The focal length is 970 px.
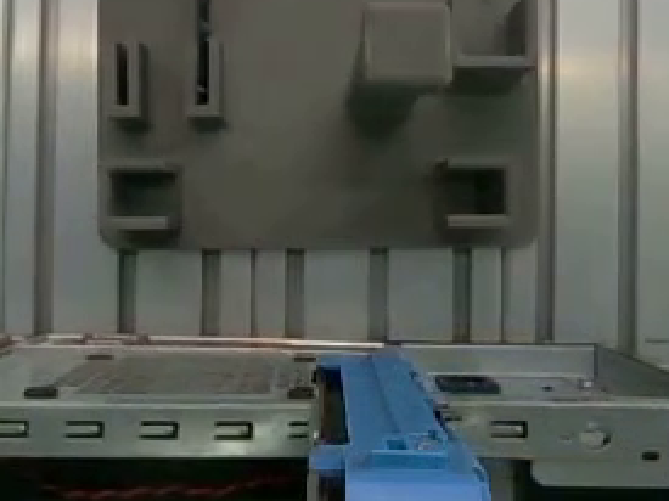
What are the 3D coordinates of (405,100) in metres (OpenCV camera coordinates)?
(0.033, -0.070, 0.451)

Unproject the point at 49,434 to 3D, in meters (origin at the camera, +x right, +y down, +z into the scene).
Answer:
(-0.084, 0.054, 0.286)

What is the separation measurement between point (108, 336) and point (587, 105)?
250 millimetres

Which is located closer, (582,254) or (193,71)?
(193,71)

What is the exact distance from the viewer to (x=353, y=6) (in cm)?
45.0

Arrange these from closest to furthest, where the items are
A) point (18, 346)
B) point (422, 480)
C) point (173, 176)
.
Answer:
point (422, 480) → point (18, 346) → point (173, 176)

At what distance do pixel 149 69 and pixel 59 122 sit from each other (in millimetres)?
52

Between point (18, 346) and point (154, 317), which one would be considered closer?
point (18, 346)

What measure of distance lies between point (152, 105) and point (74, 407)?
0.653 ft

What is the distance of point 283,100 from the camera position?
45.1 centimetres

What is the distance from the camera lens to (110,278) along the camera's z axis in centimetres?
46.0

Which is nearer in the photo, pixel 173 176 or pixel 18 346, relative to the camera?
pixel 18 346

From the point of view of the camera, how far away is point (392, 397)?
185 mm

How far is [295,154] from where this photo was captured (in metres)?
0.452

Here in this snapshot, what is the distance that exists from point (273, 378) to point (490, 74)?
0.573 ft

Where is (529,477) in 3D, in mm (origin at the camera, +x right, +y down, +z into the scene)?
(59, 69, 298)

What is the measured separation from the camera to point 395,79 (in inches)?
12.37

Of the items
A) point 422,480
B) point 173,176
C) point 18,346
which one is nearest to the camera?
point 422,480

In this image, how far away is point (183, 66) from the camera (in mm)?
448

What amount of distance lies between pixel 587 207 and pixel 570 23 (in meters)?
0.090

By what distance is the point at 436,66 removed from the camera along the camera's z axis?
1.031 ft

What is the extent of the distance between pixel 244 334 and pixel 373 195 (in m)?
0.090

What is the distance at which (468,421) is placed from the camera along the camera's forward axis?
11.43 inches
